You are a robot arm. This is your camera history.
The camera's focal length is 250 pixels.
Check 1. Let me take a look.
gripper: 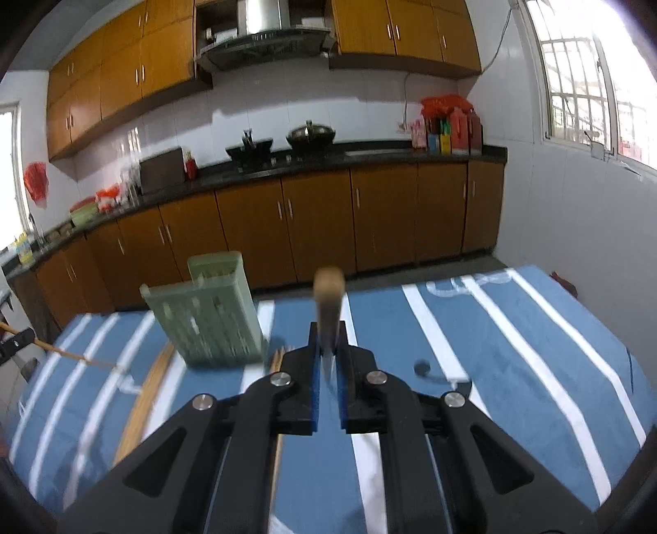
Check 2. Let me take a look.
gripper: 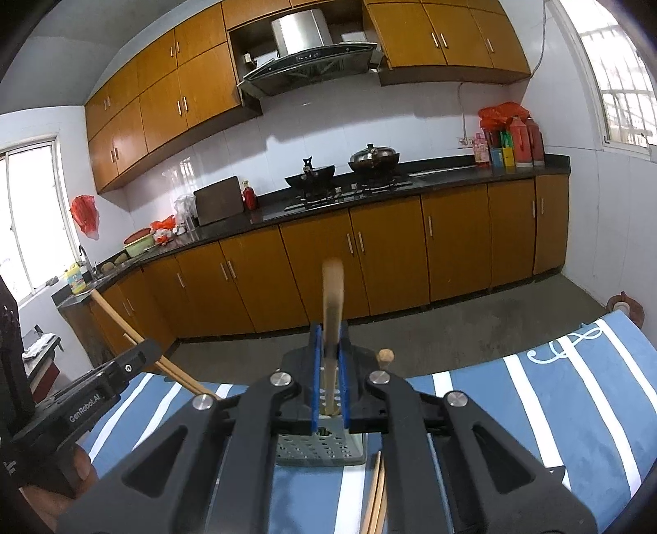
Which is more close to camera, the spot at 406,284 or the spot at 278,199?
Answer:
The spot at 406,284
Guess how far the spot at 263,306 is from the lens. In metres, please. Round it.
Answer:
1.5 m
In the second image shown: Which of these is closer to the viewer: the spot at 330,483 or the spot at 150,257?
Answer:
The spot at 330,483
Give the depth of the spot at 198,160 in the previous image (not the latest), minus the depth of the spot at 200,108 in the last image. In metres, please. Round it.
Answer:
0.4 m
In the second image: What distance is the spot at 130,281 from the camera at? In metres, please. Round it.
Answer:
1.4 m
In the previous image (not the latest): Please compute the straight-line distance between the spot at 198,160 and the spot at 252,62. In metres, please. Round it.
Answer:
0.8 m
